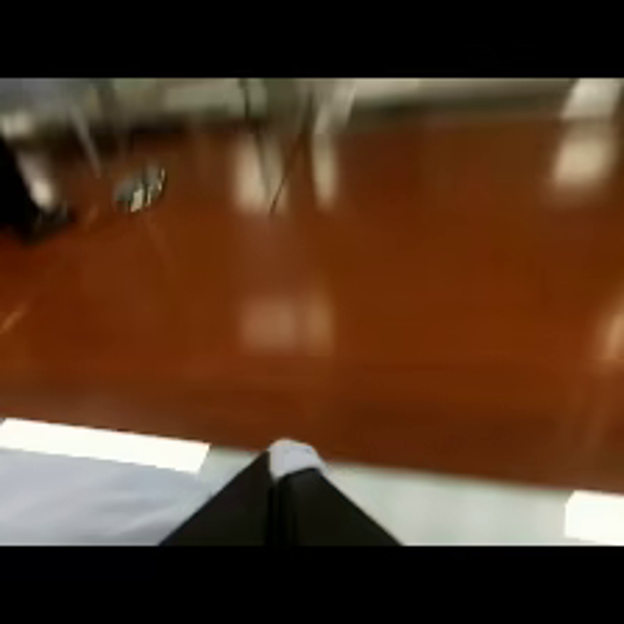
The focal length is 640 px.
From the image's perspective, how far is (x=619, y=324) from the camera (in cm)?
79.6

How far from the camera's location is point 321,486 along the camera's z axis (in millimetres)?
165

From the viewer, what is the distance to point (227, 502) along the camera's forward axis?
0.15m
